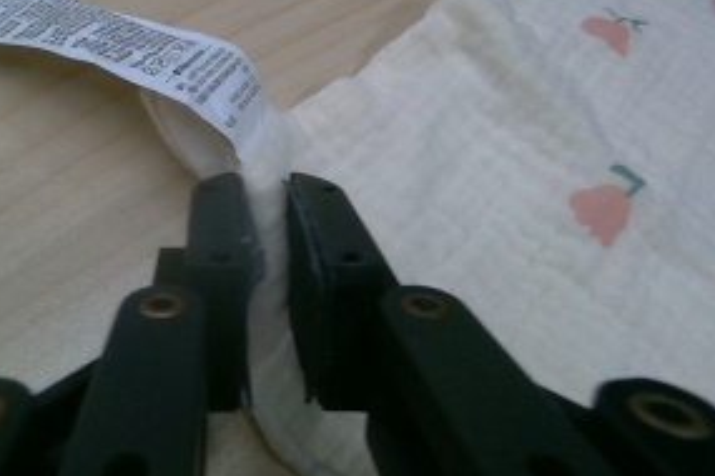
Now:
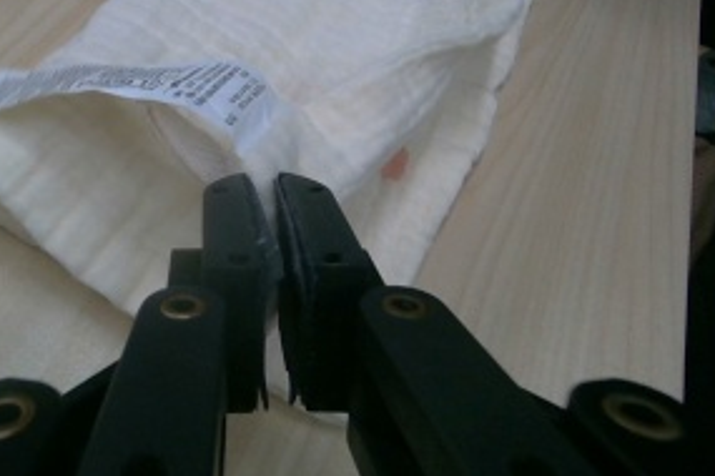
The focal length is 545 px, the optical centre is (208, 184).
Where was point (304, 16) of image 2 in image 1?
out of view
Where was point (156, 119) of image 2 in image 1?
moved
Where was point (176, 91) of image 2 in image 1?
moved
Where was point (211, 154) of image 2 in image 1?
moved
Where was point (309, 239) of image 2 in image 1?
on the gripper
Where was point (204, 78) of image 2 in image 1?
moved
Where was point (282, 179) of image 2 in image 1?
moved
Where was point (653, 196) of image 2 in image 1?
out of view
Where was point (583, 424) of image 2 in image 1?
on the gripper
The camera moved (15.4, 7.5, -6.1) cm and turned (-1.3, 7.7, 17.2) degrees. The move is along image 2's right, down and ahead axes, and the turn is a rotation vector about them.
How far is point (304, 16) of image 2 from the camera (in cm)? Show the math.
In image 1: out of view, so can't triangulate
Depth: about 19.3 cm
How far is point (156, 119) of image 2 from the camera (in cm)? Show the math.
In image 1: it moved, so can't triangulate
Depth: about 10.9 cm
